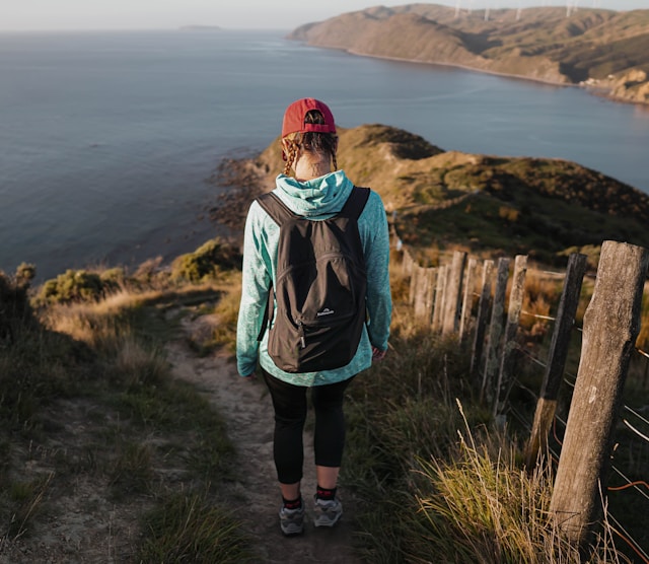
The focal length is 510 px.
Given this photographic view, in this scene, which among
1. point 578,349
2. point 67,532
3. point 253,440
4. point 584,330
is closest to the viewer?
point 584,330

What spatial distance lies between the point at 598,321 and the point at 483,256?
15.5 meters

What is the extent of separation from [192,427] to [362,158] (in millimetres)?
51262

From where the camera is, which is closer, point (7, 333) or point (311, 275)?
point (311, 275)

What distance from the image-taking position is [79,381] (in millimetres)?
4961

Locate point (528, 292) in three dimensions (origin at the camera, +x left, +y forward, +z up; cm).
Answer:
(-338, 852, -18)

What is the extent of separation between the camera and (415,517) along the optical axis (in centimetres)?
294

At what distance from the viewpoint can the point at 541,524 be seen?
252 cm

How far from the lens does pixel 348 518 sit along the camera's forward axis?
3.43 meters

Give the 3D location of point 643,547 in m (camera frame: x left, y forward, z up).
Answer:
(-1.78, 2.88, -1.48)

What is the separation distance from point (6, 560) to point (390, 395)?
302 cm

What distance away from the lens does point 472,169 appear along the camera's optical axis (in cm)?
4059

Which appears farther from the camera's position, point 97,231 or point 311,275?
point 97,231

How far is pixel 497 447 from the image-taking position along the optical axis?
133 inches

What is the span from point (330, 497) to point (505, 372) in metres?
1.73

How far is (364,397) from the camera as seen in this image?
479 cm

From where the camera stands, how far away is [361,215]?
2502 mm

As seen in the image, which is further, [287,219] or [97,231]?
[97,231]

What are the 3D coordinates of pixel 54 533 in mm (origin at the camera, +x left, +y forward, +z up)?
(1478, 2816, -1373)

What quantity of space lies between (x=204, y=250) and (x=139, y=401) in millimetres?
19316

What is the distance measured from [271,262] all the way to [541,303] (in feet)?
20.9

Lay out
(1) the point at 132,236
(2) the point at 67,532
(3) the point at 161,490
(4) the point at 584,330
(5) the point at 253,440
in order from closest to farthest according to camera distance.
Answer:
(4) the point at 584,330, (2) the point at 67,532, (3) the point at 161,490, (5) the point at 253,440, (1) the point at 132,236

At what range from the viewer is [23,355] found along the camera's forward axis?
4.73m
